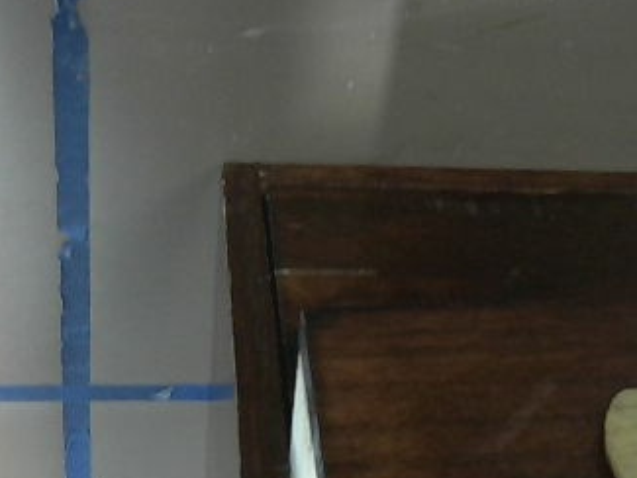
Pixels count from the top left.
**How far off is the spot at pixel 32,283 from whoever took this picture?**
Estimated at 0.325 meters.

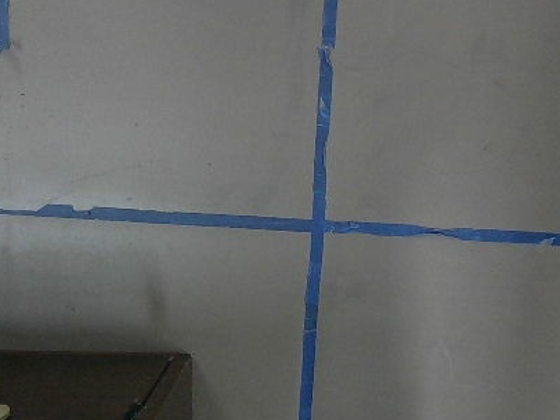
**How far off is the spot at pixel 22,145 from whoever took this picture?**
Estimated at 0.501 meters.

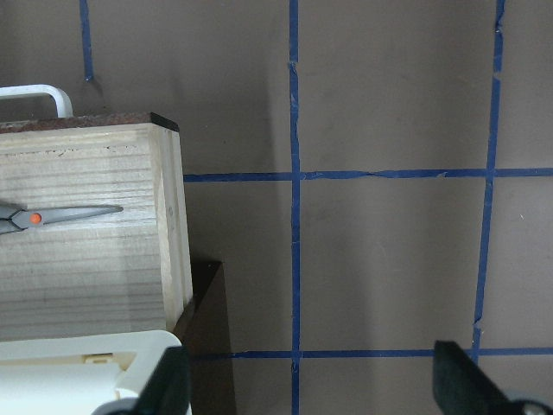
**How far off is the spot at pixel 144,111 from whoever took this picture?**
Estimated at 0.485 meters.

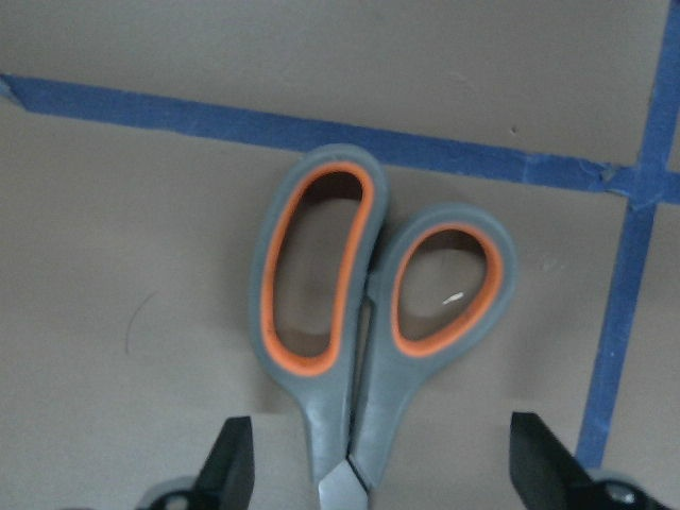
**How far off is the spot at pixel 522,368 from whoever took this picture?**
Estimated at 0.162 meters.

